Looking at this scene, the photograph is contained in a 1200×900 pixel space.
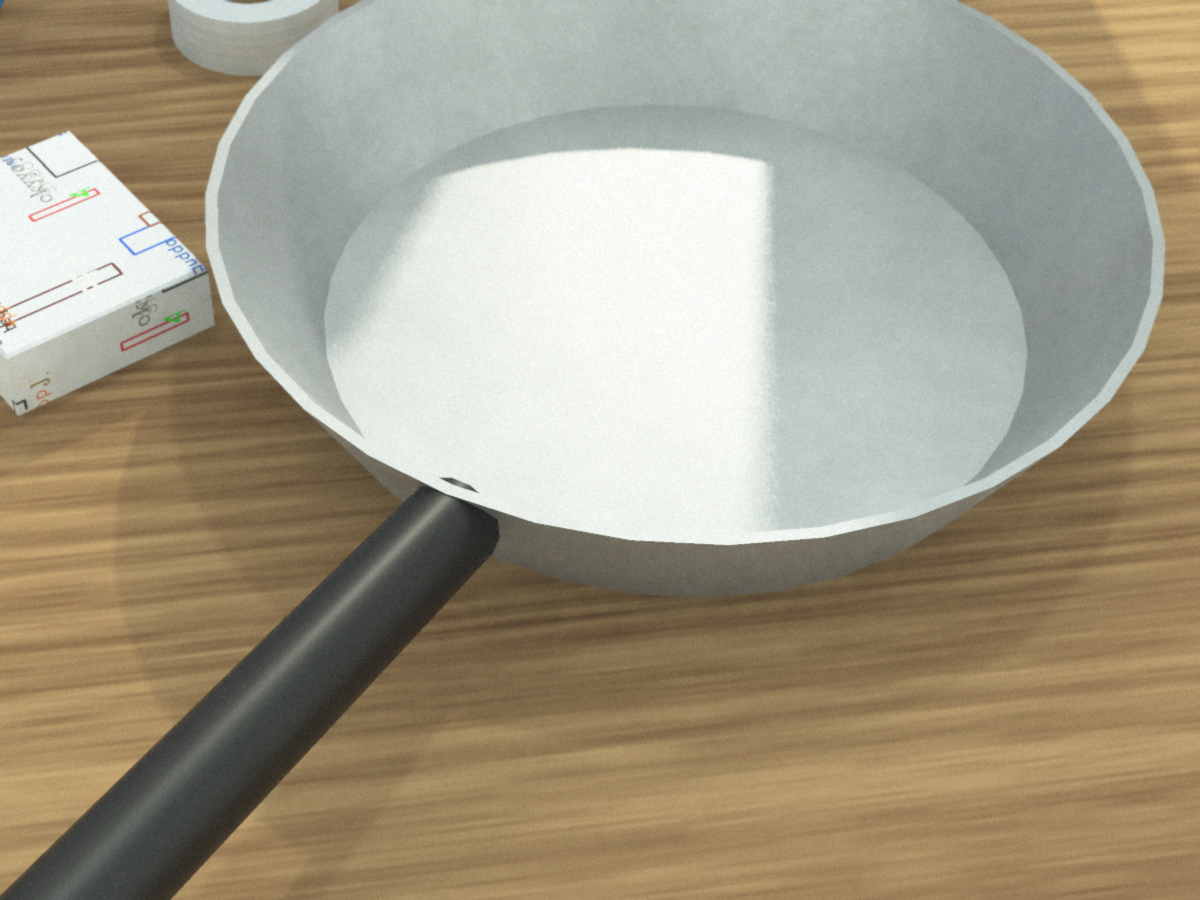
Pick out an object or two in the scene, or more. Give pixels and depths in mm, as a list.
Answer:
- box (84, 275): 549 mm

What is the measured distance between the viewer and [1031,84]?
23.24 inches

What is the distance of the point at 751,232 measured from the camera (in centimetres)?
59.7

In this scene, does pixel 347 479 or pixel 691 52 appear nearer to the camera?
pixel 347 479

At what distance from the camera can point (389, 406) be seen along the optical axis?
21.40 inches

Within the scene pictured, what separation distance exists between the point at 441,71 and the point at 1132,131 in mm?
206

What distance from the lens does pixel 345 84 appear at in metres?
0.592

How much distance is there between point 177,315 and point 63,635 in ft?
0.331

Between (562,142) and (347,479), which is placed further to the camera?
(562,142)

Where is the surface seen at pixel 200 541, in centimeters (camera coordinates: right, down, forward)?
(-9.6, 2.2, 51.5)

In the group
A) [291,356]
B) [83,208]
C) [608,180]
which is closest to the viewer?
[291,356]

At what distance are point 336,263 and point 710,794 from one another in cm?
19.4

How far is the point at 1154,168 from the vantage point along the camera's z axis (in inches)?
24.79

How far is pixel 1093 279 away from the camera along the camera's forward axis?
552mm

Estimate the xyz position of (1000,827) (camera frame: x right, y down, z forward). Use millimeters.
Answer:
(86, 81, 464)

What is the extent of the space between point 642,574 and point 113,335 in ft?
0.512

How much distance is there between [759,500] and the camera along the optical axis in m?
0.525

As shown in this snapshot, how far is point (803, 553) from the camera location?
0.474 metres
